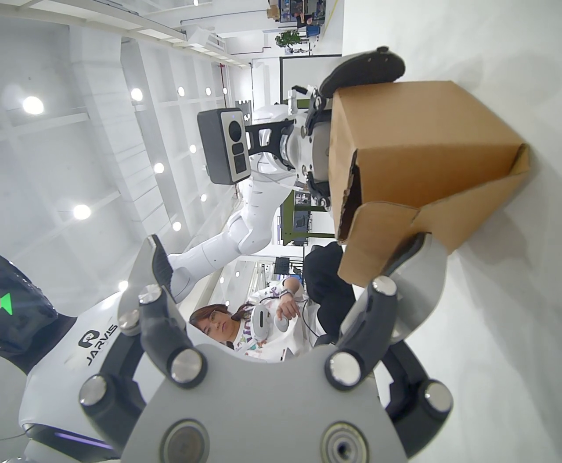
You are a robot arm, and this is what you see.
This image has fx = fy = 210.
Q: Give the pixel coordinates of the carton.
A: 417,144
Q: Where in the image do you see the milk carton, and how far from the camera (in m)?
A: This photo doesn't show any milk carton.
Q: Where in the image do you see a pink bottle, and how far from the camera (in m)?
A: I can't answer that: there isn't a pink bottle in the photo.
